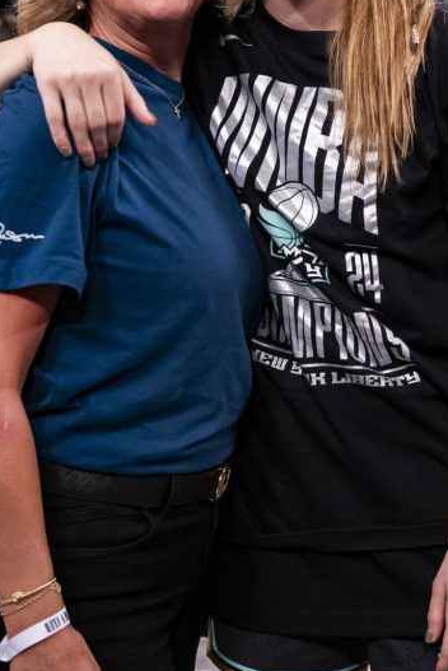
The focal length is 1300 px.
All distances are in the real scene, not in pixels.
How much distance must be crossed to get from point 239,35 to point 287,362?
422 millimetres

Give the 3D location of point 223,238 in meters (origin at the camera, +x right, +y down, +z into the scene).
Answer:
(0.00, -0.11, 1.50)

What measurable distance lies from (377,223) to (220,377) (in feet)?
0.85

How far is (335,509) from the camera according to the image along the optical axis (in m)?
1.57

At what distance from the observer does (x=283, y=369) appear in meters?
1.58

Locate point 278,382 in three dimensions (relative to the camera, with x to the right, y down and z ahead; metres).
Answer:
(0.07, 0.06, 1.58)

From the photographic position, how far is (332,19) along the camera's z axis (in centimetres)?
158

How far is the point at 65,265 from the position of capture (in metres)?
1.38

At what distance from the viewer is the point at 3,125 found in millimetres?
1432

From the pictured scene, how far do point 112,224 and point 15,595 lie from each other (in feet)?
1.37

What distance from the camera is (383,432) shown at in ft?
5.10

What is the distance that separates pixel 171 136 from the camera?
1.55m

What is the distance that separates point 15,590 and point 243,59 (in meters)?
0.69

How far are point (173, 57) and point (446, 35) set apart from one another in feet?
1.13

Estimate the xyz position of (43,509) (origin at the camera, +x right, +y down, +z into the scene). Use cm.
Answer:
(-20, 19, 146)

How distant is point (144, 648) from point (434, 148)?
2.18 ft

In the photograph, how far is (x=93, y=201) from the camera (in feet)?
4.71

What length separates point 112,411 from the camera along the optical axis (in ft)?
4.78
